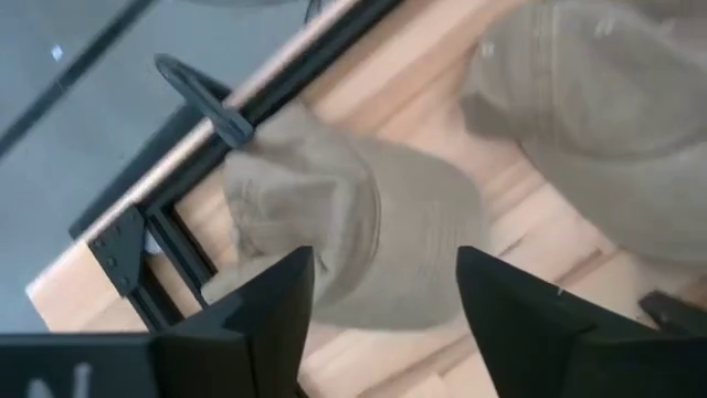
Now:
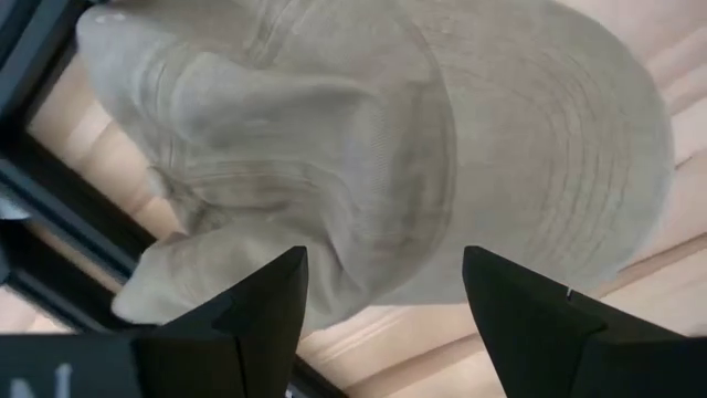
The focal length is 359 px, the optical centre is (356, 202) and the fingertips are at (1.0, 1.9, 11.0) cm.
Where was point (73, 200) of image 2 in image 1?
[188, 244]
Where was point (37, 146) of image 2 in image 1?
[177, 216]
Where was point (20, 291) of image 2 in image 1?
[135, 301]
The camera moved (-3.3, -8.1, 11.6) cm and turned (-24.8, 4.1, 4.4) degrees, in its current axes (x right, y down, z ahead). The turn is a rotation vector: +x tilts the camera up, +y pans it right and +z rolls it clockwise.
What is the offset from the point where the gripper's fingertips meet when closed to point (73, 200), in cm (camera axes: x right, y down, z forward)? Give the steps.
Same point in image 1: (188, 244)
Lens distortion: small
With the camera's turn undone = (188, 244) rotated by (24.8, -4.1, -4.4) degrees = (146, 98)
Disparity in y = 98 - 200 = -102 px
Pixels from centre = 98 - 202 = -104 px
Depth = (focal length × move down - pixels from centre × move ahead) / disparity = (359 × (-8.1) - (-104) × 11.6) / (-102) = (-2907.9 - (-1206.4)) / (-102) = -1701.5 / (-102) = 16.7 cm
Right of the camera ≈ -13.4 cm
Down from the camera ≈ -0.1 cm
From the fingertips = (right, down, depth) - fingertips = (-13.4, -0.1, 16.7) - (1.0, 1.9, 11.0) = (-14.4, -2.0, 5.7) cm
Between the fingers? no
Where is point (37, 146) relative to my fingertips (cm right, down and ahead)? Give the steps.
Same point in image 1: (177, 216)
Lens distortion: small
With the camera's turn undone = (177, 216) rotated by (24.8, -4.1, -4.4) degrees = (124, 67)
Disparity in x = 124 - 37 = 87 px
Pixels from centre = 124 - 356 = -232 px
Depth = (focal length × move right - pixels from centre × move ahead) / disparity = (359 × (-3.3) - (-232) × 11.6) / 87 = (-1184.7 - (-2691.2)) / 87 = 1506.5 / 87 = 17.3 cm
Right of the camera ≈ -15.6 cm
Down from the camera ≈ -2.8 cm
From the fingertips = (right, down, depth) - fingertips = (-15.6, -2.8, 17.3) - (1.0, 1.9, 11.0) = (-16.6, -4.7, 6.3) cm
Between the fingers? no
